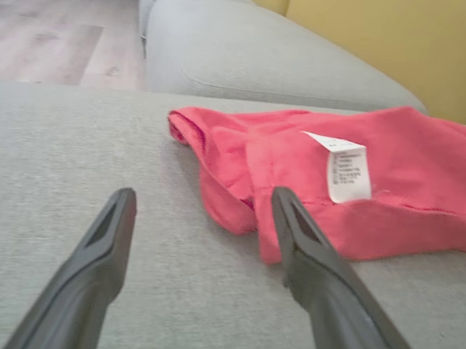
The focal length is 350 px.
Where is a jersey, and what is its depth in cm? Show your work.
Location: (421, 191)
Edges: (405, 254), (420, 113)
Size in the image = √((420 − 405)² + (254 − 113)²) = 142 px
Actual size ≈ 9.3 cm
Distance = focal length × actual size ÷ size in the image = 350 × 9.3 ÷ 142 = 22.9 cm
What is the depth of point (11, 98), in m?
0.331
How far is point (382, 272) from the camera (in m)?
0.211
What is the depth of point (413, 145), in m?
0.225
